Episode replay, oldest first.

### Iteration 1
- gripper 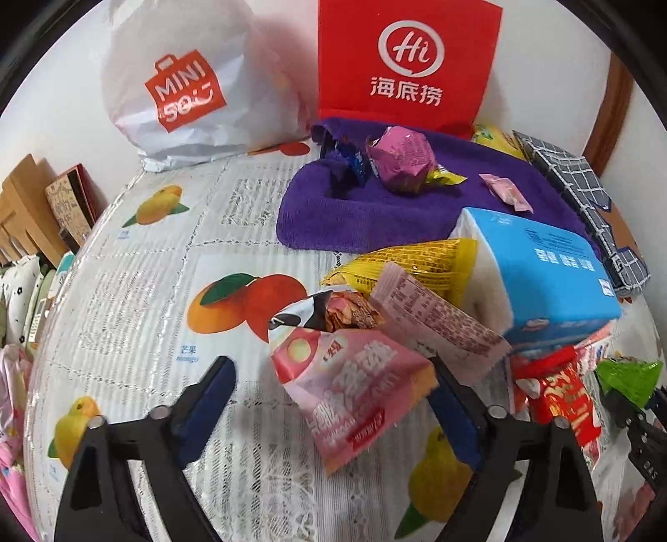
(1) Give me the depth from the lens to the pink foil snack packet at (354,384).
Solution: Around 3.3 in.
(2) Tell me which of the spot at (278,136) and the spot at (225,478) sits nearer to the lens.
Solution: It looks like the spot at (225,478) is nearer.
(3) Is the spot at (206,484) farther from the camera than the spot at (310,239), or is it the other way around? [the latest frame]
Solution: The spot at (310,239) is the farther one.

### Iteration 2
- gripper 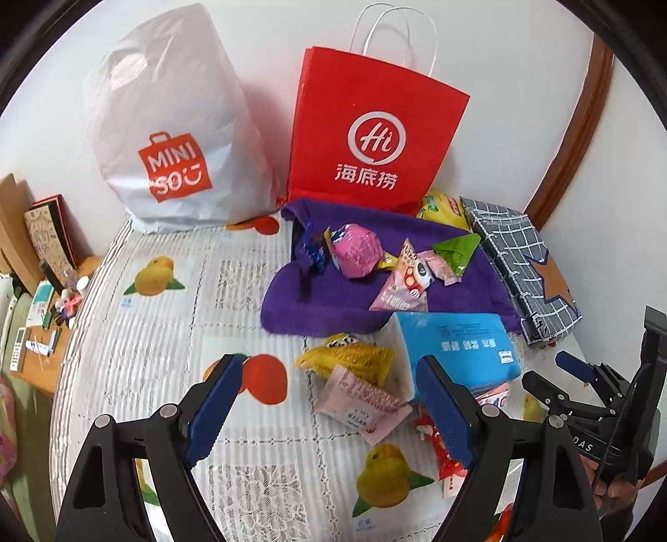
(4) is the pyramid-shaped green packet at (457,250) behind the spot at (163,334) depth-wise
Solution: Yes.
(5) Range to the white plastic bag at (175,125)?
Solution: The depth is 8.0 in.
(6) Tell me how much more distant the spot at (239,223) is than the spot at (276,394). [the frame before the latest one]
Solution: Close to 3.0 in.

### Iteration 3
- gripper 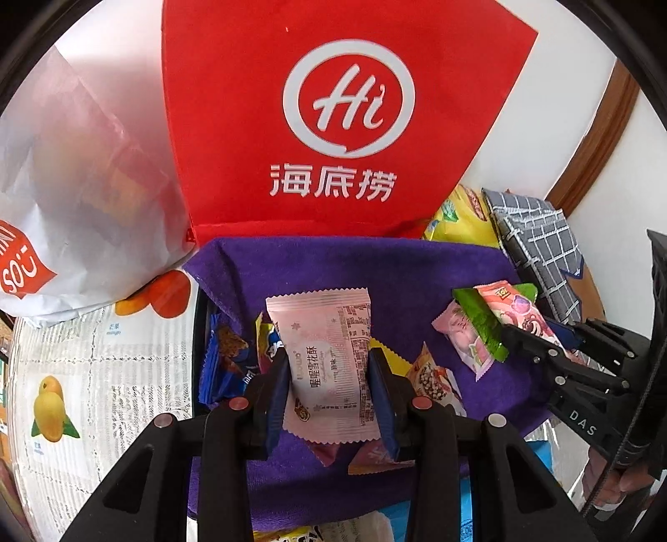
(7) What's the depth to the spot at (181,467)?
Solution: Depth: 2.1 in.
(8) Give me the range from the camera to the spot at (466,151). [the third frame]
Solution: It's roughly 6.3 in from the lens.

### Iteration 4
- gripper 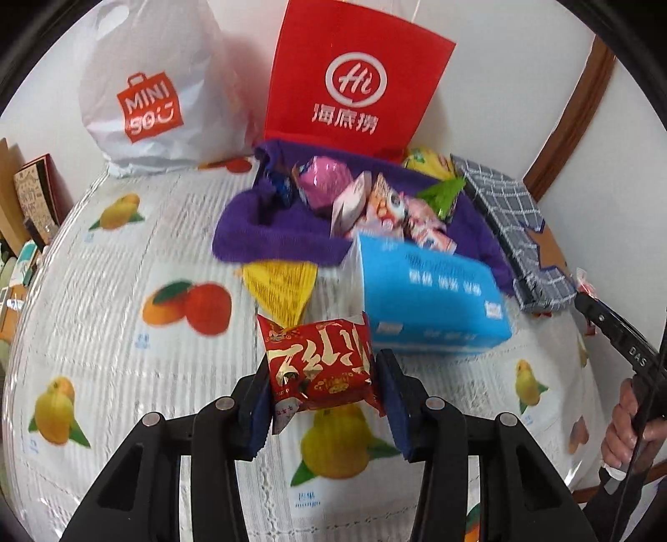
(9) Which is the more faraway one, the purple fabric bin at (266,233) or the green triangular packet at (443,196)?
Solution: The green triangular packet is the farther one.
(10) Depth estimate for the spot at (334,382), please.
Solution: 3.7 in.
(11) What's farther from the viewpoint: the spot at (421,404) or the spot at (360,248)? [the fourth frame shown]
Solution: the spot at (360,248)

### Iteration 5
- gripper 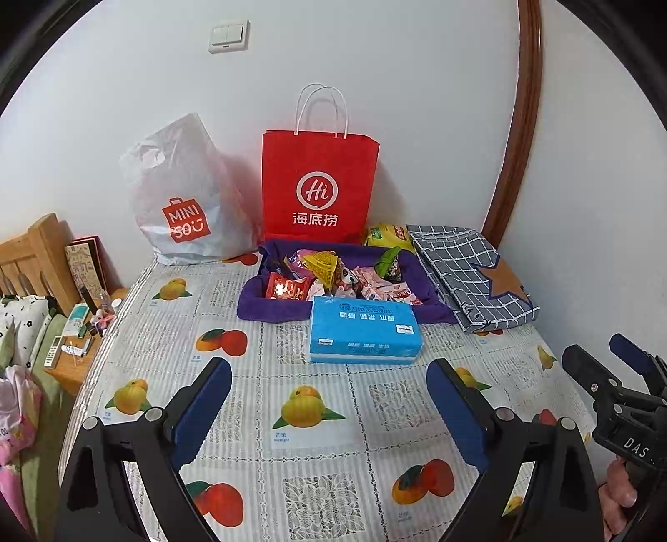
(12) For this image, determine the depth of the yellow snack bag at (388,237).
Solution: 24.0 in, roughly.
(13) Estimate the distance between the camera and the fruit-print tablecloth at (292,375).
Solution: About 13.1 in from the camera.
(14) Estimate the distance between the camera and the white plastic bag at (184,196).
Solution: It's 15.9 in away.

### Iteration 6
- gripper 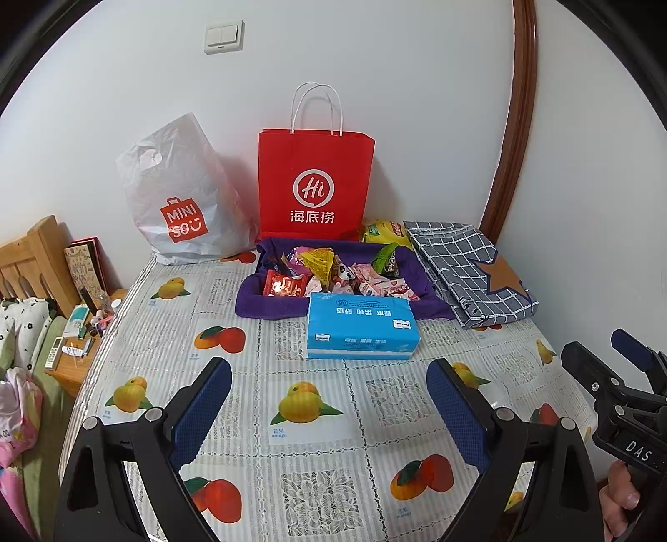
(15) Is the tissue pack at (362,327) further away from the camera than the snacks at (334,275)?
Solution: No.
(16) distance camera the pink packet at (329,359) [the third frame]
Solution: Its depth is about 4.5 in.
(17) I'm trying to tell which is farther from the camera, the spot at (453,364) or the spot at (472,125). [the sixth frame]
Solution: The spot at (472,125) is more distant.
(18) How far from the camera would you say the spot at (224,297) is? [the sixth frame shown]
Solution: Estimated at 17.4 in.
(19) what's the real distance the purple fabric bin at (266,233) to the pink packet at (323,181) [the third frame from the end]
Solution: Approximately 3.5 in.
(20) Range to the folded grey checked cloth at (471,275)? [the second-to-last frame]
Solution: 21.6 in from the camera.
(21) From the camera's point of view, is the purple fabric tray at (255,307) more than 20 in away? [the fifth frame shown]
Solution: No.
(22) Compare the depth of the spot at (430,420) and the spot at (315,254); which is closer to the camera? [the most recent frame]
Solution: It looks like the spot at (430,420) is nearer.
